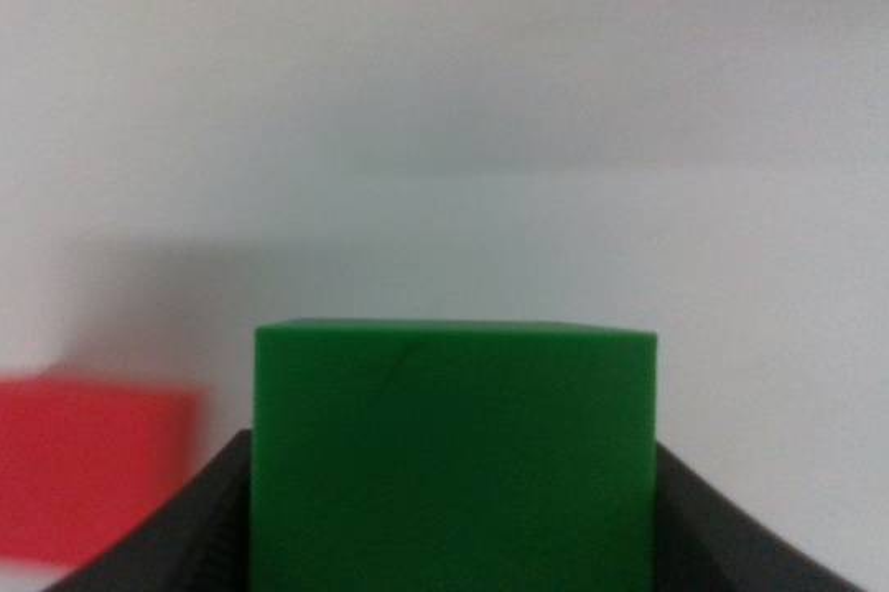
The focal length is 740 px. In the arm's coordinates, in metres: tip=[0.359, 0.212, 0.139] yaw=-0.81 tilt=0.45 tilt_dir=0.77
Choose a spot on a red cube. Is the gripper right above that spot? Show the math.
Red cube: at (81, 441)
Spot straight below the gripper: (435, 492)
Offset right in the image ~ -0.088 m
Offset up in the image ~ 0.001 m
Image right, in the arm's axes = (cos(yaw), sin(yaw)) = (cos(-0.81), sin(-0.81)) = (0.689, -0.724)
Image up, in the arm's axes = (-sin(yaw), cos(yaw)) = (0.724, 0.689)
Move = offset right * image right + offset up * image up = -0.088 * (0.689, -0.724) + 0.001 * (0.724, 0.689) = (-0.060, 0.064) m
Goal = tip + move = (0.359, 0.212) + (-0.060, 0.064) = (0.299, 0.276) m
Distance to move = sqrt((-0.060)**2 + 0.064**2) = 0.088 m
Lined up (within 0.02 m)? 0.088 >= 0.02, so no
